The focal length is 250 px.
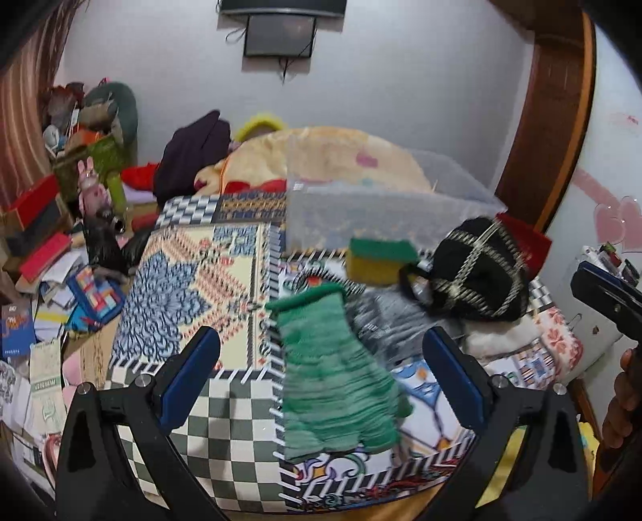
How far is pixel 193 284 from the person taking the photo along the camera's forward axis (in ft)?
0.672

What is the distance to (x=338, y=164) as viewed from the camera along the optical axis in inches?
13.44

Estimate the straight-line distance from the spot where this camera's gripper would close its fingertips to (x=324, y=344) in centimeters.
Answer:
1.9

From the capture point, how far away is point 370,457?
115 mm

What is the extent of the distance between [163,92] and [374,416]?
1813 mm

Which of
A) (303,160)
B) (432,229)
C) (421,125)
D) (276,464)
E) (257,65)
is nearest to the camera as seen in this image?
(276,464)

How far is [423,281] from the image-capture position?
189mm

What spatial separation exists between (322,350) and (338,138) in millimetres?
827

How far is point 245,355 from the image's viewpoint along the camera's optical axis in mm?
164

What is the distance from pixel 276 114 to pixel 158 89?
0.844 metres

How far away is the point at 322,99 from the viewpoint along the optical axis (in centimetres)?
134.2

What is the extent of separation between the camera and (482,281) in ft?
0.534

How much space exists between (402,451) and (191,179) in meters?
0.823

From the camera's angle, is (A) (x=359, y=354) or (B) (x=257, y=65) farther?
(B) (x=257, y=65)

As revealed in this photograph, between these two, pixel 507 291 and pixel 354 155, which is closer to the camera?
pixel 507 291

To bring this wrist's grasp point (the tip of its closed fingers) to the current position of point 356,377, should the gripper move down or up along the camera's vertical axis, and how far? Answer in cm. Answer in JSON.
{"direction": "down", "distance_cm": 3.5}

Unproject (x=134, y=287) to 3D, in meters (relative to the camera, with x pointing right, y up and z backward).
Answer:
(-0.185, -0.029, -0.191)

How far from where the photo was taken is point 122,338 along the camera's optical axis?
15.0 centimetres

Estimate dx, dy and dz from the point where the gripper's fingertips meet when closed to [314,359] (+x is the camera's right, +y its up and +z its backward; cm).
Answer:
(-0.4, -2.4, -0.5)

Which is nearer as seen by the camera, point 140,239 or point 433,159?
point 433,159

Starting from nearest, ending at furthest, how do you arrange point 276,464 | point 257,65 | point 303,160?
point 276,464, point 303,160, point 257,65

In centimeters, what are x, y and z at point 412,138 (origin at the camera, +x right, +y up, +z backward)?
(68.4, 90.1, -160.3)

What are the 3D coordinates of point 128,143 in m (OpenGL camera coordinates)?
(-1.243, 0.743, -1.089)

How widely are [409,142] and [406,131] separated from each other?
0.306 feet

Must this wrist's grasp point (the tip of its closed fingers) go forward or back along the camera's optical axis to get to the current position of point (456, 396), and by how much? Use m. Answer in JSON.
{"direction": "back", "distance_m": 0.058}

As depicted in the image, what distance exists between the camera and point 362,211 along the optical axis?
22.1 cm

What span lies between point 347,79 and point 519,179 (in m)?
1.706
